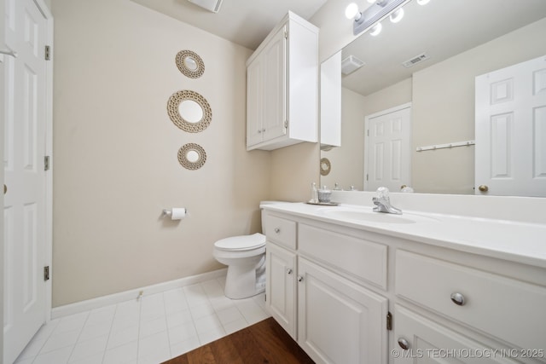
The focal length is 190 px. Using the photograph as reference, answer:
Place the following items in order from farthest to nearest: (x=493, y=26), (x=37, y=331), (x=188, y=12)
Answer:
(x=188, y=12), (x=37, y=331), (x=493, y=26)

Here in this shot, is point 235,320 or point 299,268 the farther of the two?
point 235,320

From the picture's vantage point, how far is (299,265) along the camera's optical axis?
104 cm

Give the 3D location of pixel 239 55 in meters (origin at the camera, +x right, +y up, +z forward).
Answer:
(-0.36, 1.36, 2.09)

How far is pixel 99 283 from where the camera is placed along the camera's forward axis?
1483mm

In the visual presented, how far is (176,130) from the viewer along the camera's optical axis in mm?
1751

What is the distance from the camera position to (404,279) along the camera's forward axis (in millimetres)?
604

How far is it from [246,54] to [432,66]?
1764mm

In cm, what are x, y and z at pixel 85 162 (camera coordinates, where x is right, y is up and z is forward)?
(-139, 15, 144)

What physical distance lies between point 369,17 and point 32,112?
7.22ft

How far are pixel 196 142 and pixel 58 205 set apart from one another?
1.07 meters

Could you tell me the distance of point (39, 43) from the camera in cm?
123

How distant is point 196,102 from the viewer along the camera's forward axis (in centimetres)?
184

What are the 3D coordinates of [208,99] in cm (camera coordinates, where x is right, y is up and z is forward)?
(-63, 81, 190)

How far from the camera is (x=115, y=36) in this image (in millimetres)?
1535

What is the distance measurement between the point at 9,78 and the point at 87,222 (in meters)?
0.95

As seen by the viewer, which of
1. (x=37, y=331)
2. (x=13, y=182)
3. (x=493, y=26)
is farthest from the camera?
(x=37, y=331)

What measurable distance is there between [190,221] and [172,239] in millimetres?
215

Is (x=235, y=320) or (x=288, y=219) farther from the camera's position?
(x=235, y=320)

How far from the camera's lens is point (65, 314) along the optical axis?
54.2 inches

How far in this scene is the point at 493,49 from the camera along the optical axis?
33.3 inches

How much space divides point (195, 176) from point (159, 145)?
40 cm

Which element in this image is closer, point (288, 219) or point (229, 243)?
point (288, 219)
